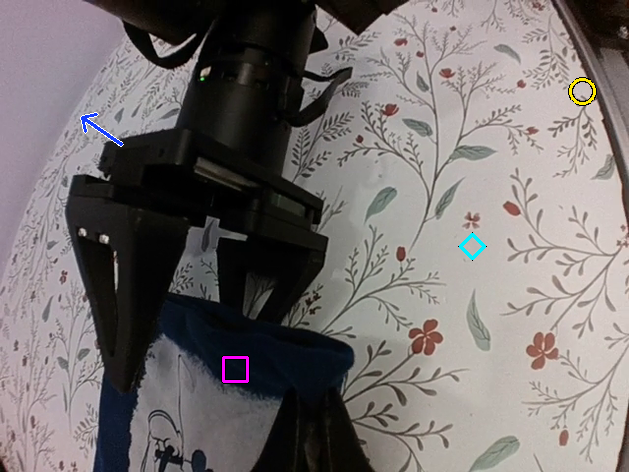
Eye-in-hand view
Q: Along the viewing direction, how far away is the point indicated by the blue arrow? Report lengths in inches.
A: 17.1 inches
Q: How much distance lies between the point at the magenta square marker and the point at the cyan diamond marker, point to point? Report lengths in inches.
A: 5.7 inches
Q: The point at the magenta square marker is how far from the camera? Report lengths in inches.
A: 6.6 inches
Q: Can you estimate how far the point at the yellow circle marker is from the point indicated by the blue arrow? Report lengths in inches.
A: 24.9 inches
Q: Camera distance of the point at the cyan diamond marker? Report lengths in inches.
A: 6.6 inches
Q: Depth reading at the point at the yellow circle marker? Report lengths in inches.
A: 6.8 inches
